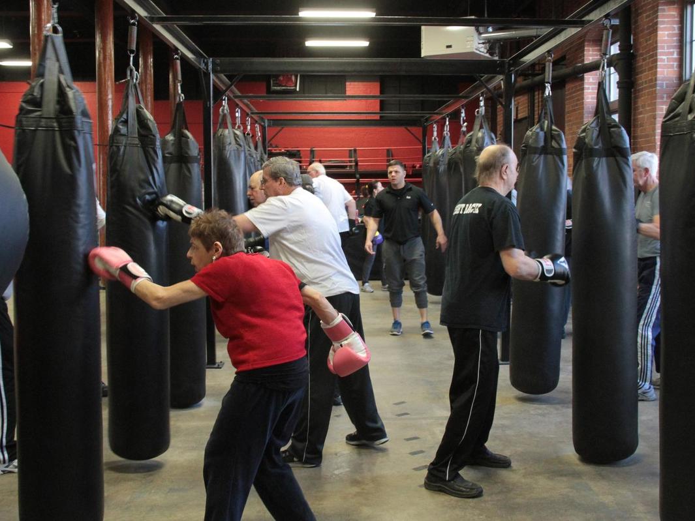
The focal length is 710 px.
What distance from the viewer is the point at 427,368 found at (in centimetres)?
574

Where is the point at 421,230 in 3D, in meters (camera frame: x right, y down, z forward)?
(1.06, -0.43, 10.01)

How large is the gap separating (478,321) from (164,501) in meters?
1.62

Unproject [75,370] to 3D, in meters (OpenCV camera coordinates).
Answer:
(-0.89, 0.36, 2.32)

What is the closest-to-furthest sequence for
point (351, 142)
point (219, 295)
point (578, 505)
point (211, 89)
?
point (219, 295) → point (578, 505) → point (211, 89) → point (351, 142)

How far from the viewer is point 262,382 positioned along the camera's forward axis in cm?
240

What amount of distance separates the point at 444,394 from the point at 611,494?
6.00 ft

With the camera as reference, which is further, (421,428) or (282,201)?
(421,428)

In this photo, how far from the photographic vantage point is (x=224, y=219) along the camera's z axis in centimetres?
251

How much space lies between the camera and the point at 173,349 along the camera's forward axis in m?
4.33

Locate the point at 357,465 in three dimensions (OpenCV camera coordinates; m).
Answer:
(0.05, 1.05, 3.61)

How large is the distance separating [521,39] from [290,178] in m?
10.6

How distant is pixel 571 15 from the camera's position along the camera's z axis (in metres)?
4.12

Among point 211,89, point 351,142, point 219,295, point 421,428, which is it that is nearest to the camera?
point 219,295

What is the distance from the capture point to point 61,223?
222cm

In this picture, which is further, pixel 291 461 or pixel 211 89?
pixel 211 89

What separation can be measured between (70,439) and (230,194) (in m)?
3.91

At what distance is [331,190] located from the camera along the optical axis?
7313 millimetres

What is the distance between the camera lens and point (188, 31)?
14.7 m

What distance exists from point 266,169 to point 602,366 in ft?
6.27

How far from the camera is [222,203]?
5982 millimetres

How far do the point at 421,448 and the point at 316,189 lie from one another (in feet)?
12.3

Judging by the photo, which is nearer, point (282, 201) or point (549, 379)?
point (282, 201)
